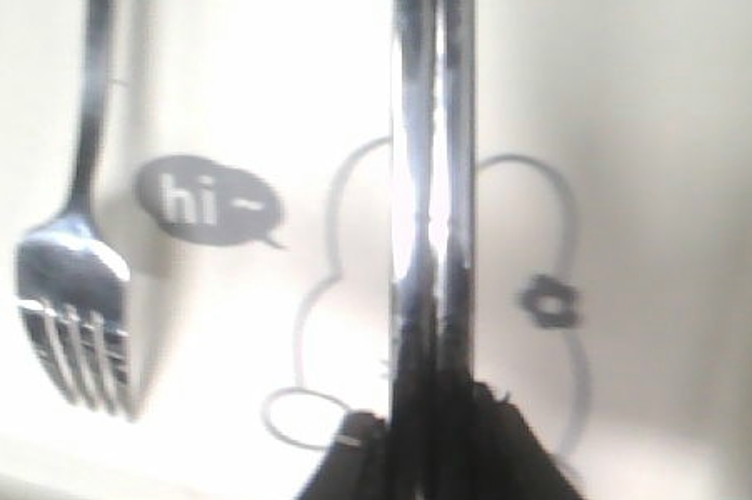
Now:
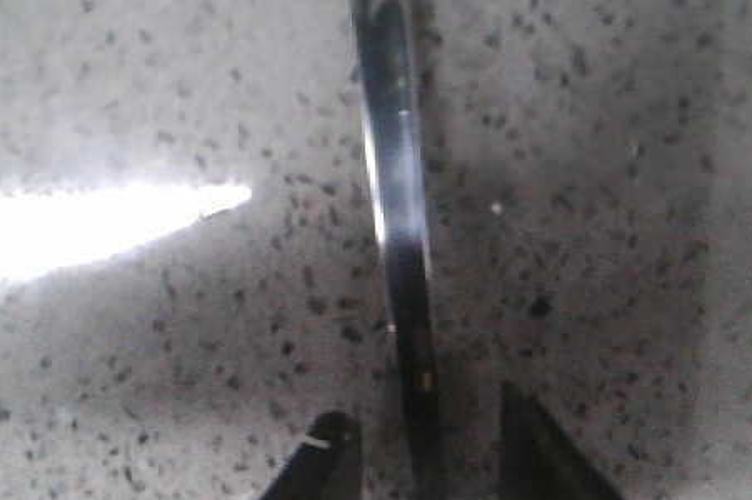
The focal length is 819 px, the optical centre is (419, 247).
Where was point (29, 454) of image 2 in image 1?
out of view
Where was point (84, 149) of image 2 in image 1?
out of view
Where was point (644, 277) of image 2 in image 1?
out of view
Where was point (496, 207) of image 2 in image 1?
out of view
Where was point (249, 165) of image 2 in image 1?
out of view
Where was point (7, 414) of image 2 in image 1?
out of view
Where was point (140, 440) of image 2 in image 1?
out of view
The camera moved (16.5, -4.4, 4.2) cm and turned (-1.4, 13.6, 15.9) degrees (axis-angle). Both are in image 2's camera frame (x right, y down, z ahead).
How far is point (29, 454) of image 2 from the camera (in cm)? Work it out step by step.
Same point in image 1: out of view, so can't triangulate
Estimated depth ≈ 12.7 cm
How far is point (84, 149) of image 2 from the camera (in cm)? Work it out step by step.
Same point in image 1: out of view, so can't triangulate
Estimated depth ≈ 11.5 cm
